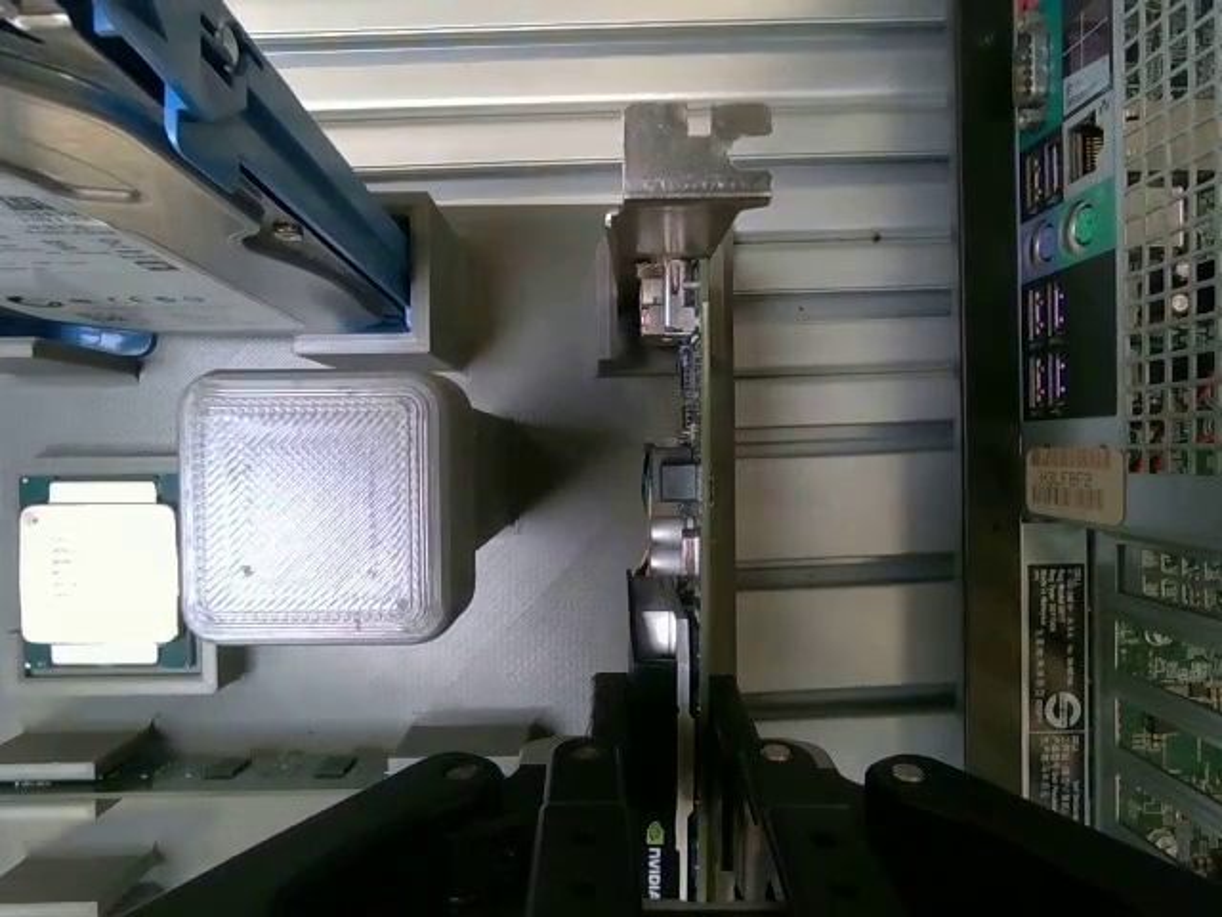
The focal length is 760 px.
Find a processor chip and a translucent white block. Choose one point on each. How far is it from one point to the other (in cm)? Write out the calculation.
Processor chip: at (102, 575), depth ≈ 19.9 cm
Translucent white block: at (316, 505), depth ≈ 7.6 cm
Gap in the image plane ≈ 10.9 cm
Depth gap = 19.9 − 7.6 = 12.3 cm
Straight-line distance = √(gap in the image plane² + depth gap²) = √(10.9² + 12.3²) = 16.4 cm
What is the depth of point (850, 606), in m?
0.22
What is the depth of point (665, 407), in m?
0.22
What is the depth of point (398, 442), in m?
0.08
